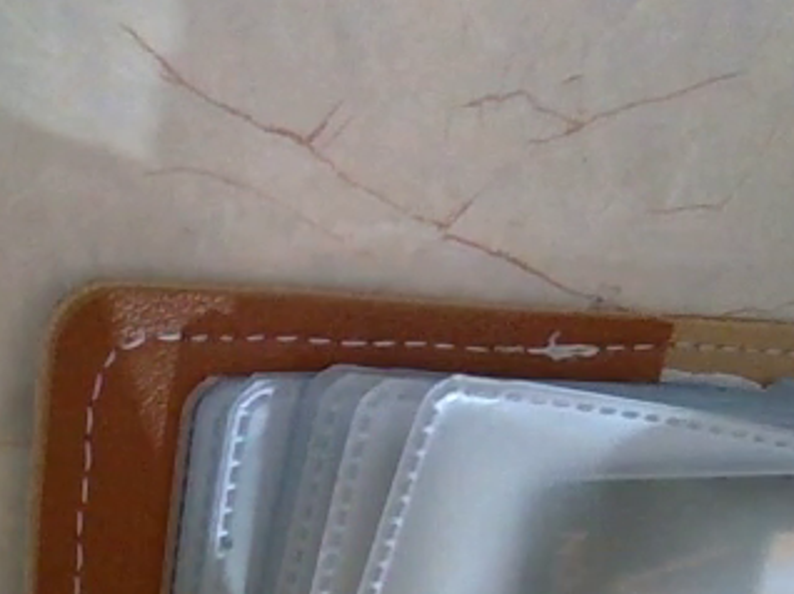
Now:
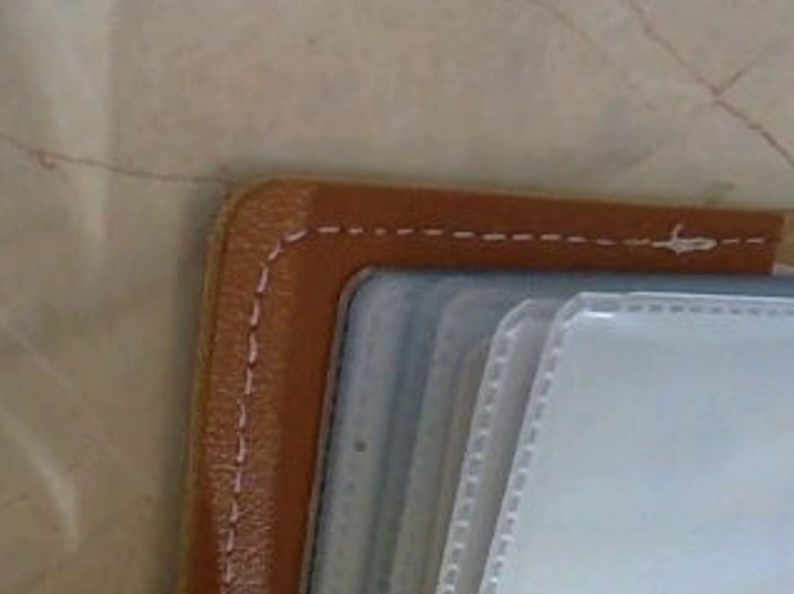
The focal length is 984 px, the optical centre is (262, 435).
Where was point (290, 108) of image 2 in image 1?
out of view
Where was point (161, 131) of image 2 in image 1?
out of view
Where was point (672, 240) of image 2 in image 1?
moved
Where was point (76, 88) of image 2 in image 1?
out of view
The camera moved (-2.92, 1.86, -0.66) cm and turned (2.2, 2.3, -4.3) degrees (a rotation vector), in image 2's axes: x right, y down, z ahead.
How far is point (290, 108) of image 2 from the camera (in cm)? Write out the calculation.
In image 1: out of view, so can't triangulate
Estimated depth ≈ 7.8 cm
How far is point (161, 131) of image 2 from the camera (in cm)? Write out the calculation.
In image 1: out of view, so can't triangulate
Estimated depth ≈ 7.5 cm
